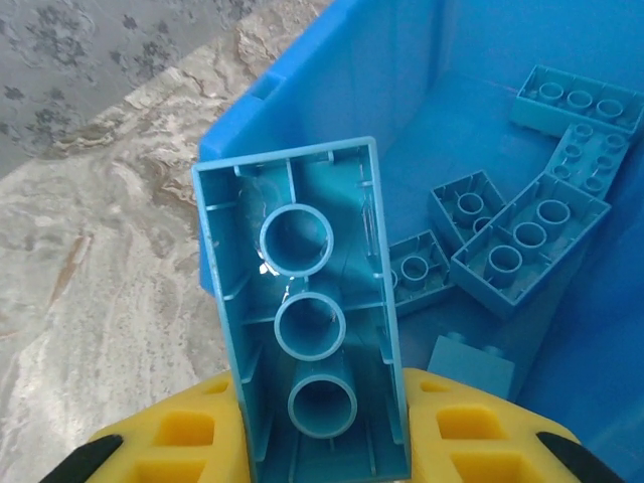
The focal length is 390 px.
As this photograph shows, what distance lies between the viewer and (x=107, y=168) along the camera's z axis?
28.9 centimetres

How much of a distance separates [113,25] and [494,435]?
41.9cm

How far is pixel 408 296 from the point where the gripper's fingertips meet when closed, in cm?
10.8

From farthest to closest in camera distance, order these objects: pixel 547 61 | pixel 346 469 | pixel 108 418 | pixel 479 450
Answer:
pixel 547 61 → pixel 108 418 → pixel 346 469 → pixel 479 450

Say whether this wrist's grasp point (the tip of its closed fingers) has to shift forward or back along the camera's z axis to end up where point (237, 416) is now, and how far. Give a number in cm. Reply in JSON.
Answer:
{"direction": "back", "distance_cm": 1.9}

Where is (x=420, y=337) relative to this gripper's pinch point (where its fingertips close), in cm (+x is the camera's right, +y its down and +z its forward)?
(4.7, 1.2, 10.3)

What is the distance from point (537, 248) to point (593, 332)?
1.58 inches

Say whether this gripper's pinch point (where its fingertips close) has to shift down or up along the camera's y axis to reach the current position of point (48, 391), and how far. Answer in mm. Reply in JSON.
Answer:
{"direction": "down", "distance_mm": 48}

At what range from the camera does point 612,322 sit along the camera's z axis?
0.403ft

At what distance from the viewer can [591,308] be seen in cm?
14.7

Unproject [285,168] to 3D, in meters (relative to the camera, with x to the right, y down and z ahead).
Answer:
(-0.007, -0.014, 0.077)

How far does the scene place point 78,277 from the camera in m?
0.248

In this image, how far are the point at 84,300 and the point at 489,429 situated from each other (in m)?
0.245

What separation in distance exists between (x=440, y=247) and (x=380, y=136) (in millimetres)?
76

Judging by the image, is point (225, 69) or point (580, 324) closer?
point (580, 324)

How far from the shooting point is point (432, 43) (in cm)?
23.8

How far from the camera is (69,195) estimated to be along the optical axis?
0.282m

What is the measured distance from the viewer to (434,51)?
24.7 centimetres

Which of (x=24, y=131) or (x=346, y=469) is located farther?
(x=24, y=131)

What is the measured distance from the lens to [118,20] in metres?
0.347

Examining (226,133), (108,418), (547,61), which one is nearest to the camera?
(226,133)

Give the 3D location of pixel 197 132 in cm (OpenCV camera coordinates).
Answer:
(-9.4, -8.2, 29.3)

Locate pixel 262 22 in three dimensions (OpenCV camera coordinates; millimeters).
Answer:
(-54, -194, 345)

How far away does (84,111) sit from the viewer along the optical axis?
0.375m

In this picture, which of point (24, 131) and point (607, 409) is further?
point (24, 131)

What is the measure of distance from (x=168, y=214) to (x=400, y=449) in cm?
22.6

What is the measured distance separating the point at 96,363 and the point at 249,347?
0.618ft
